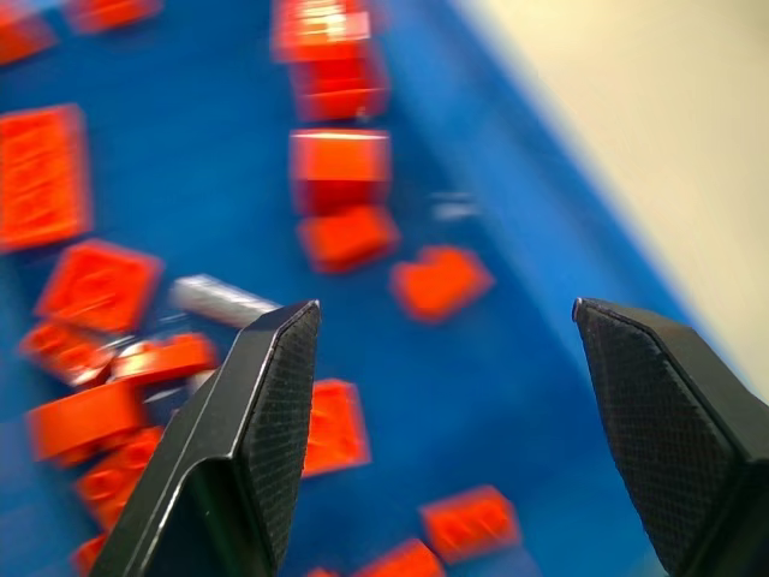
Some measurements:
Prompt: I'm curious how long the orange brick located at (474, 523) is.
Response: 3 centimeters.

